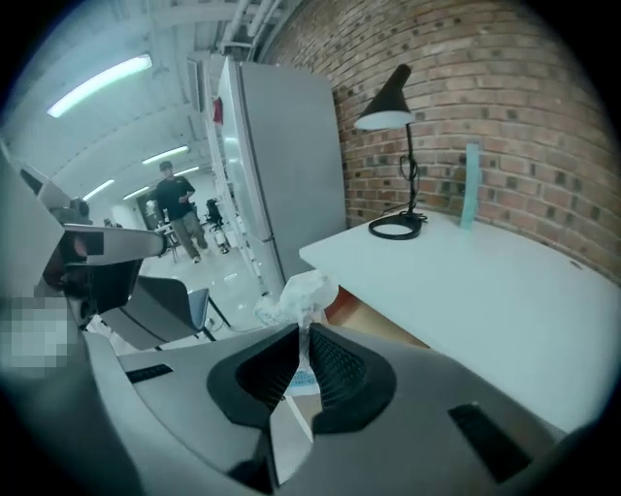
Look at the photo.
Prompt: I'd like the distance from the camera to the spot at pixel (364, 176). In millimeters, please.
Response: 730 mm

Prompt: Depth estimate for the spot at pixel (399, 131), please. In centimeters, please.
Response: 47.3 cm

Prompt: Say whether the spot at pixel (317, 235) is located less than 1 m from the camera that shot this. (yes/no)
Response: yes

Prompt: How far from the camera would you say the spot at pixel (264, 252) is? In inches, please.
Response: 27.1 in

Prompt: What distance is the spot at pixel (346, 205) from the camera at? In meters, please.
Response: 0.921 m

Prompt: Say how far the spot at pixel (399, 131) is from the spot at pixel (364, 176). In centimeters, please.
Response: 29.4 cm

